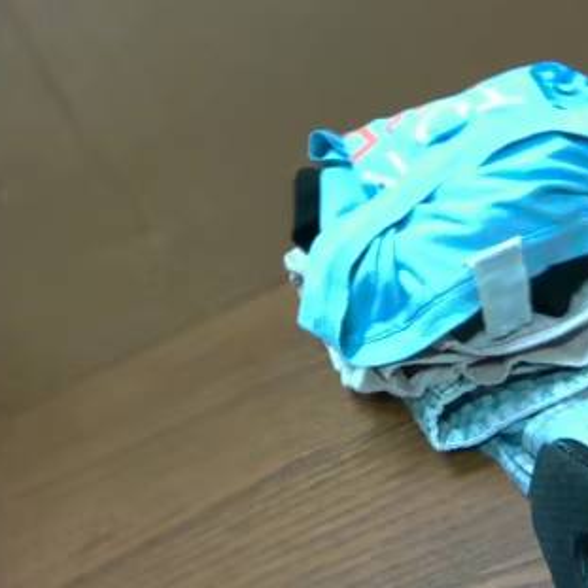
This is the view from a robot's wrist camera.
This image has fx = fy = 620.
Question: is the white tag thinner than 10 mm across
Write 1 for yes and 0 for no.
Answer: 0

Question: Depth estimate for the blue fabric located at <537, 154>, please.
Answer: The depth is 303 mm.

